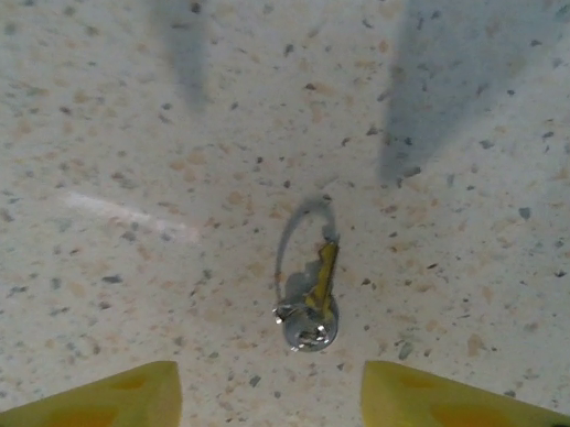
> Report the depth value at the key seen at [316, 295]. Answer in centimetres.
10.7 cm
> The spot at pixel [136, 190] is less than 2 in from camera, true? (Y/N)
N
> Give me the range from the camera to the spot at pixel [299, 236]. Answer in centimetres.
10.5 cm
